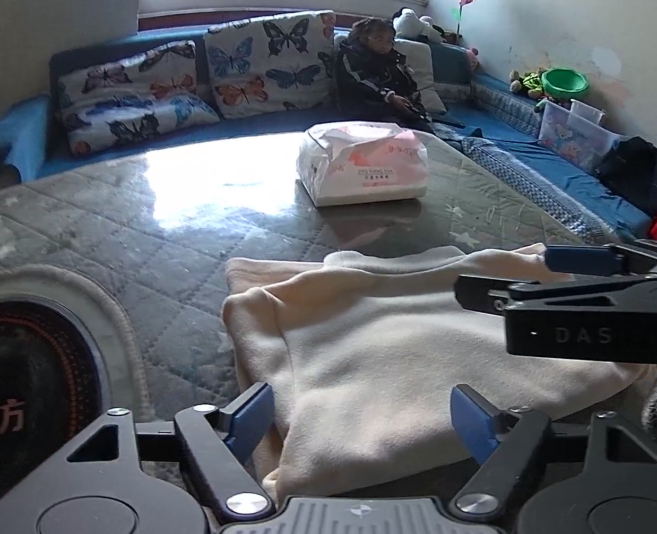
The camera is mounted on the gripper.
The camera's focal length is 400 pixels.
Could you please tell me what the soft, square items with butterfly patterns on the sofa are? Cushions
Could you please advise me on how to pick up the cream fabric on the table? Pinch a folded edge gently and lift slowly so it doesn't bunch up or drag other items.
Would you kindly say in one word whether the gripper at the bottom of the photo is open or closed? Open
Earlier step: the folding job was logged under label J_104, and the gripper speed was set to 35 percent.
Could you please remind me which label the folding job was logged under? J_104
Which of point x=95, y=179 and point x=447, y=387 is the camera farther from? point x=95, y=179
